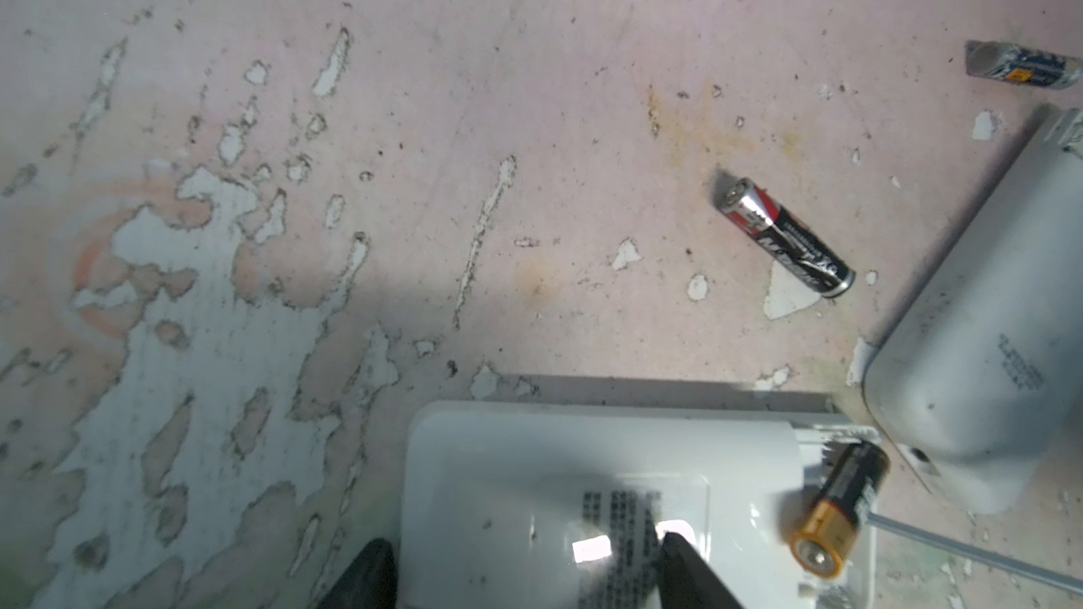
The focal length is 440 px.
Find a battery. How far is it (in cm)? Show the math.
Location: (749, 207)
Opposite edges: (730, 190), (845, 291)
Size in pixels = √((845 − 730)² + (291 − 190)²) = 153 px
Actual size ≈ 4.5 cm
Depth = focal length × actual size / size in pixels = 440 × 4.5 / 153 = 12.9 cm
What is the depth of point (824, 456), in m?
0.12
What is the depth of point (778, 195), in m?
0.13
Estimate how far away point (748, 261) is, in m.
0.13
